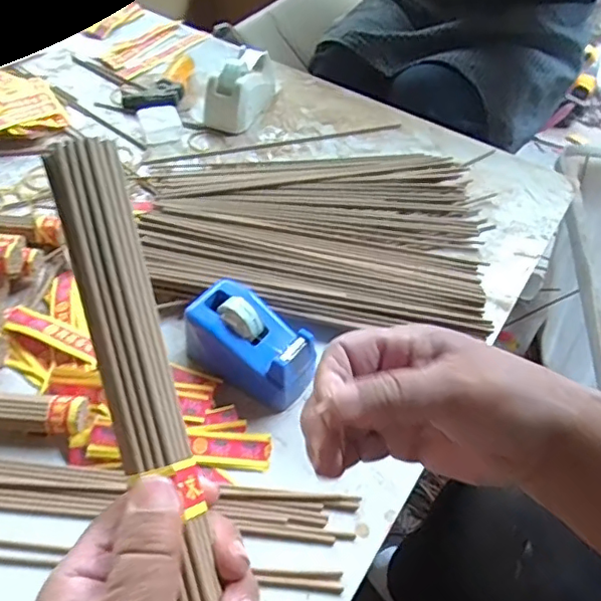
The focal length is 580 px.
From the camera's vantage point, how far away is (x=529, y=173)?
0.665m

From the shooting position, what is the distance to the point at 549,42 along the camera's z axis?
90.7cm

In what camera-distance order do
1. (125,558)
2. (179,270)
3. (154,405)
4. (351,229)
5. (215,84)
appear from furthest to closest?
1. (215,84)
2. (351,229)
3. (179,270)
4. (154,405)
5. (125,558)

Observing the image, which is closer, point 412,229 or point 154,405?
point 154,405

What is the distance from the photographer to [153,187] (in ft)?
1.932

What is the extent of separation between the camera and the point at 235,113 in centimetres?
66.6

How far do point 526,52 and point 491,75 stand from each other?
14.0cm

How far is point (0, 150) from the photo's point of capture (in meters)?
0.626

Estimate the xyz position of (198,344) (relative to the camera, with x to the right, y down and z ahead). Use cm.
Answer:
(-8.1, 3.5, 45.8)

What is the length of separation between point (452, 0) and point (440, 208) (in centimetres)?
52.7

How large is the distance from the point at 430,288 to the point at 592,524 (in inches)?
11.13

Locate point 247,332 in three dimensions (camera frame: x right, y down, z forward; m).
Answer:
(-0.039, 0.024, 0.430)

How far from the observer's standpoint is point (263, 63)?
71.7 cm

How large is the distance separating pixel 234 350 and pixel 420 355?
0.636ft

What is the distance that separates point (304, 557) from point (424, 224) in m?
0.342

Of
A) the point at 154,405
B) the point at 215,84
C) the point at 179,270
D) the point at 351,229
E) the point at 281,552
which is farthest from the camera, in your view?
the point at 215,84

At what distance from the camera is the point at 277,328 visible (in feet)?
1.467

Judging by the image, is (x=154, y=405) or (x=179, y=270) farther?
(x=179, y=270)

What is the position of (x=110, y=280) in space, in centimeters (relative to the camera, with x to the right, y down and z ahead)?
(-7.4, -0.8, 22.3)

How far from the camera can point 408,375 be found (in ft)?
0.786

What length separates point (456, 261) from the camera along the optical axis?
0.555 meters

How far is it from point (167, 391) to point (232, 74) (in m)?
0.534

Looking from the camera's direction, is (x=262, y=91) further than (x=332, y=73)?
No
